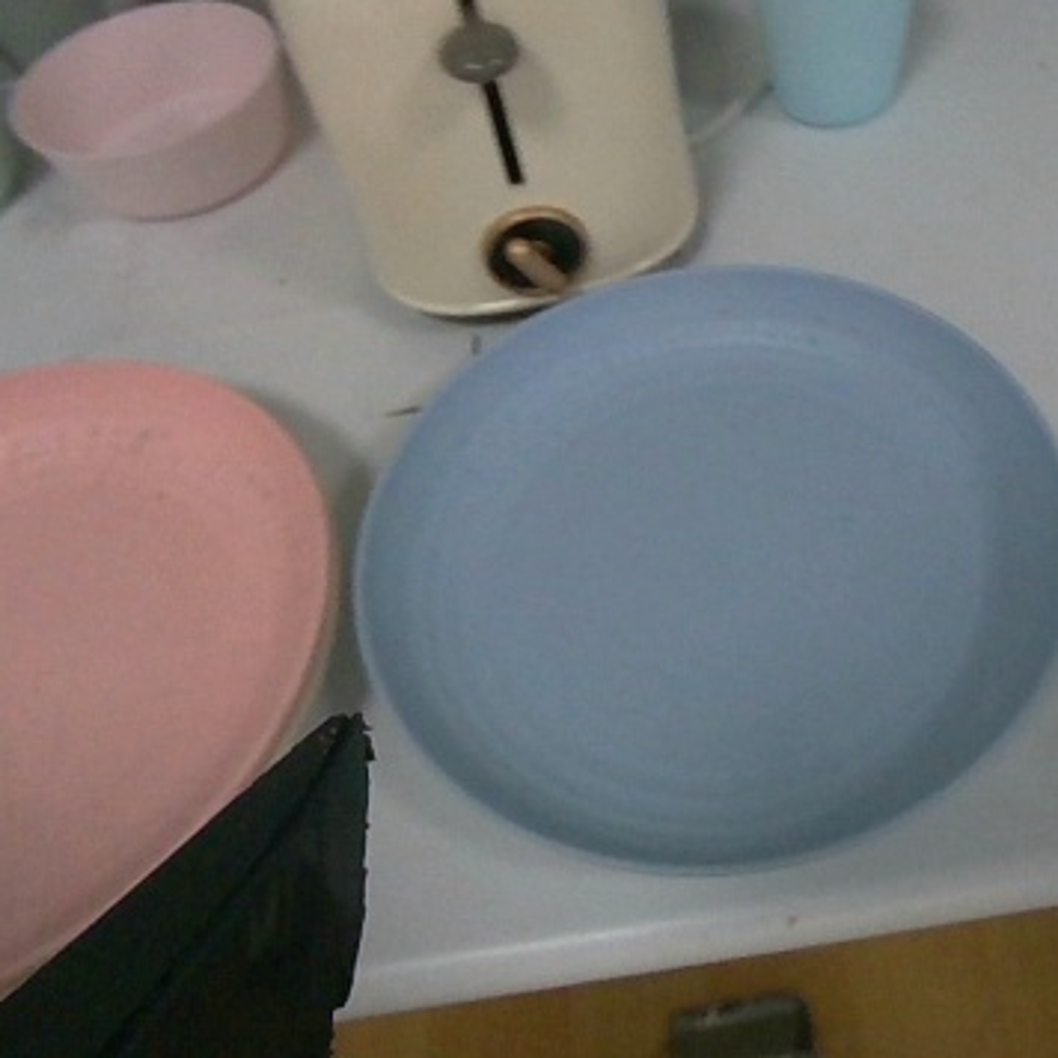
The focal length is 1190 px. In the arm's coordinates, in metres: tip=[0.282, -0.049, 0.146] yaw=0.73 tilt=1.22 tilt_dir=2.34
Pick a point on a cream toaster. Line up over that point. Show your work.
Cream toaster: pixel (474, 28)
Spot straight below the gripper: below the image
Gap right in the image ≈ -0.091 m
Gap up in the image ≈ 0.282 m
Image right, in the arm's axes = (cos(yaw), sin(yaw)) = (cos(0.73), sin(0.73)) = (0.745, 0.667)
Image up, in the arm's axes = (-sin(yaw), cos(yaw)) = (-0.667, 0.745)
Move = gap right · image right + gap up · image up = -0.091 · (0.745, 0.667) + 0.282 · (-0.667, 0.745) = (-0.256, 0.149) m
Goal = tip + move = (0.282, -0.049) + (-0.256, 0.149) = (0.026, 0.100) m
Length of the move = √((-0.256)² + 0.149²) = 0.296 m
Lined up already (within 0.02 m)? 0.296 ≥ 0.02, so no
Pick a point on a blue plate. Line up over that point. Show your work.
Blue plate: pixel (714, 566)
Spot straight below the gripper: below the image
Gap right in the image ≈ -0.028 m
Gap up in the image ≈ 0.171 m
Image right, in the arm's axes = (cos(yaw), sin(yaw)) = (cos(0.73), sin(0.73)) = (0.745, 0.667)
Image up, in the arm's axes = (-sin(yaw), cos(yaw)) = (-0.667, 0.745)
Move = gap right · image right + gap up · image up = -0.028 · (0.745, 0.667) + 0.171 · (-0.667, 0.745) = (-0.135, 0.109) m
Goal = tip + move = (0.282, -0.049) + (-0.135, 0.109) = (0.147, 0.060) m
Length of the move = √((-0.135)² + 0.109²) = 0.174 m
Lined up already (within 0.02 m)? 0.174 ≥ 0.02, so no
